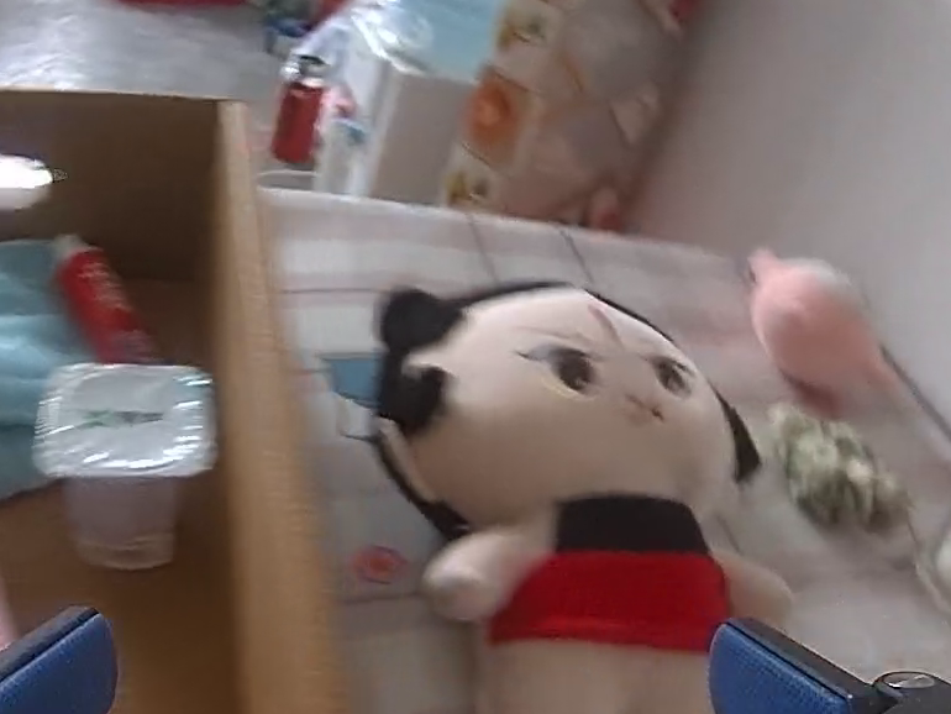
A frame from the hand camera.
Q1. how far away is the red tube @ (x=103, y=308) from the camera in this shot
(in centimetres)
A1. Depth: 42.4 centimetres.

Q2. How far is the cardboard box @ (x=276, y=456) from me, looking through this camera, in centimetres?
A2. I'd estimate 25.2 centimetres.

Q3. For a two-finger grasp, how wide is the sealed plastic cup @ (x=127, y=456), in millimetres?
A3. I'd estimate 61 millimetres.

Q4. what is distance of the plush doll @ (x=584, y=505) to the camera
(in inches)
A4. Around 12.5 inches.

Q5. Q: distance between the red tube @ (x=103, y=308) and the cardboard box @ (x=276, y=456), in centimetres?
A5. The distance is about 21.2 centimetres.

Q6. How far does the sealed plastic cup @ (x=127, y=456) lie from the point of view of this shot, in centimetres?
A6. The depth is 31.0 centimetres.

